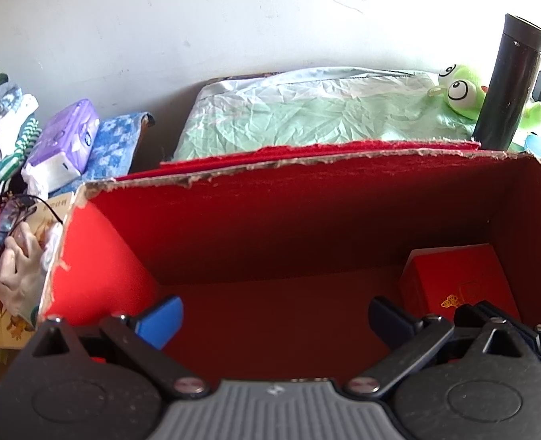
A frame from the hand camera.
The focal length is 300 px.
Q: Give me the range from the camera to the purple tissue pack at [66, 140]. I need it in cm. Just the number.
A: 35.5
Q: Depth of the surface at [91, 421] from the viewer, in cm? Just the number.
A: 4.1
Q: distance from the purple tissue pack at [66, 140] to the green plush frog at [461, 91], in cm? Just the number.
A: 59.8
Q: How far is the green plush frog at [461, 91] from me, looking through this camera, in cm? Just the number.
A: 35.1
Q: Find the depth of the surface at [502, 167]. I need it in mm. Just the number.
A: 153
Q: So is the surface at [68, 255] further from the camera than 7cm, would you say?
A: Yes.
